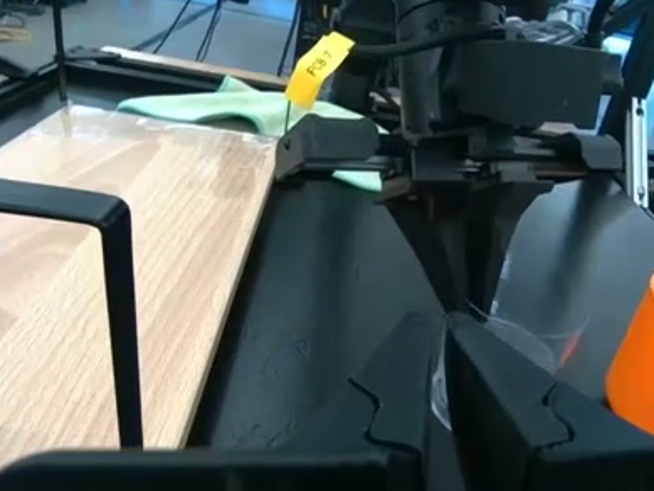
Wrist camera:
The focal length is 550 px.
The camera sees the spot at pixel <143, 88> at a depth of 27.3 inches.
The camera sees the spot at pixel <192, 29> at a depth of 146.4 inches.
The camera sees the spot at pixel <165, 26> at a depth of 149.4 inches.
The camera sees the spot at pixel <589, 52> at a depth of 8.4 inches.
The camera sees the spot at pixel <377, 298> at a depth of 15.5 inches.
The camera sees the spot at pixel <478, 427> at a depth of 3.1 inches.
